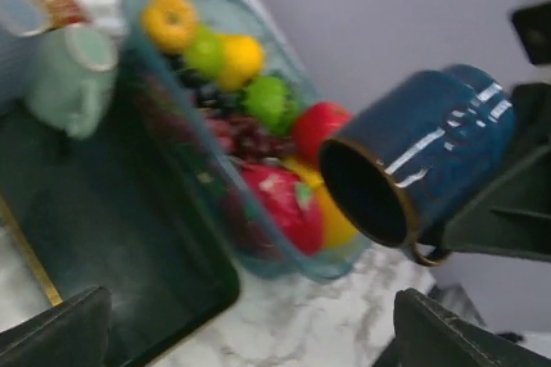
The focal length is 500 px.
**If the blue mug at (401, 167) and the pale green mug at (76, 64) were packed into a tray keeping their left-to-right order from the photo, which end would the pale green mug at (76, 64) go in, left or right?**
left

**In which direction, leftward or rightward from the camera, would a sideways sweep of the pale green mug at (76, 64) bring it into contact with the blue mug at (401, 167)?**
rightward

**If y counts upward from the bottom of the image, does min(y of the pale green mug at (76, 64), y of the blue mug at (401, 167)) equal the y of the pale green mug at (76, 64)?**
no

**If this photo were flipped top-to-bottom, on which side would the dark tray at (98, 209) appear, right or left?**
left

